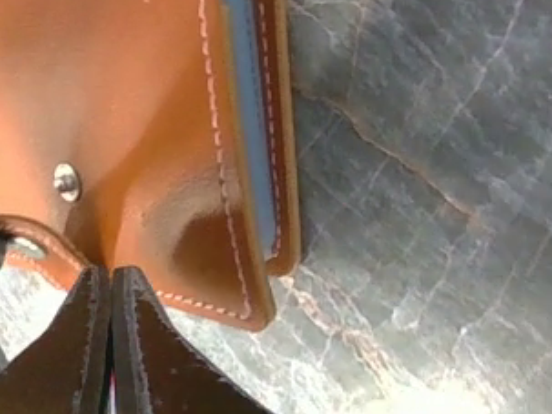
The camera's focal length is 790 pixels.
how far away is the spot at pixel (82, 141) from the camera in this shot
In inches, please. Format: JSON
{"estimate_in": 6.2}
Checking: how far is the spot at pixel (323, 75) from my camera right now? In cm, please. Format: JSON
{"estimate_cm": 14.1}
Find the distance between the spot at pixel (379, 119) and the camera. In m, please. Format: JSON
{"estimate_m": 0.136}
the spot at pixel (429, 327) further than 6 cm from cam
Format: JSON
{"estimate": true}
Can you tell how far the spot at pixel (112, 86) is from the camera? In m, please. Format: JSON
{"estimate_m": 0.147}
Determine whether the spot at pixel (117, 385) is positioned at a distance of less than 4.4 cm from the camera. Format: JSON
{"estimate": false}
